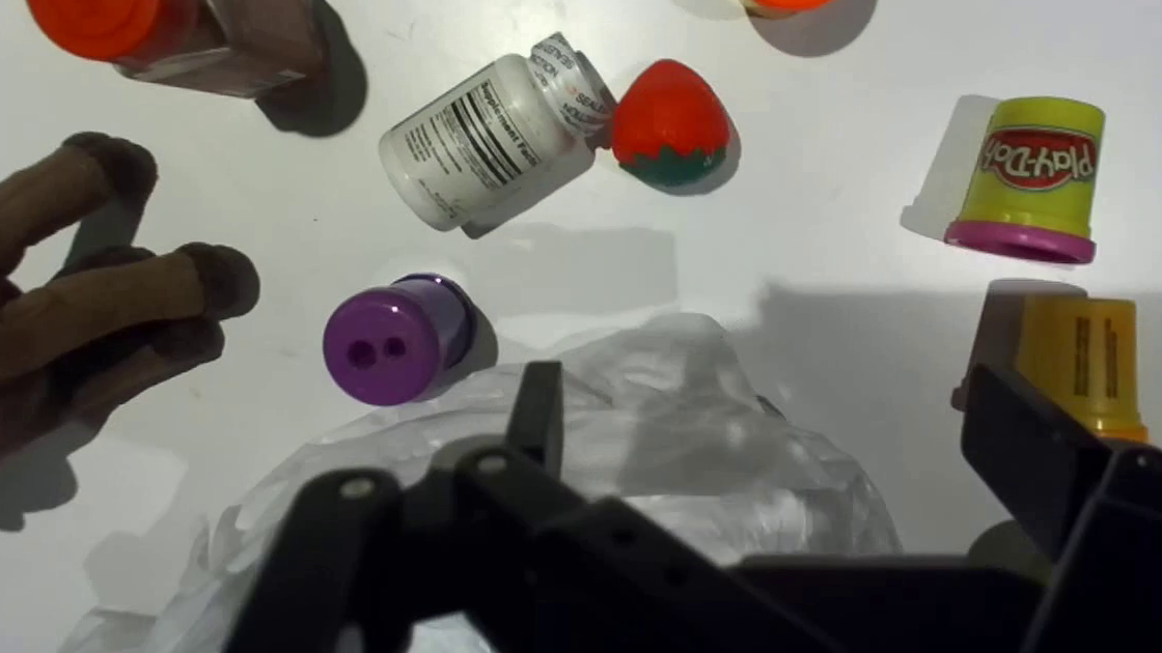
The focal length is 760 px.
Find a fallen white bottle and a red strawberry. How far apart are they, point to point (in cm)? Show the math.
Fallen white bottle: pixel (475, 139), depth ≈ 27.6 cm
Red strawberry: pixel (670, 118), depth ≈ 27.2 cm
Offset across the image ≈ 7.1 cm
Depth offset = 27.6 - 27.2 = 0.4 cm
Straight-line distance = √(offset across the image² + depth offset²) = √(7.1² + 0.4²) = 7.1 cm
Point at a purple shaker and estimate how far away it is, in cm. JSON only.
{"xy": [388, 342], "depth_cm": 28.5}
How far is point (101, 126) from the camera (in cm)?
33.9
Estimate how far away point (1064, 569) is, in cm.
8.7
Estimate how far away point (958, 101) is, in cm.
30.8
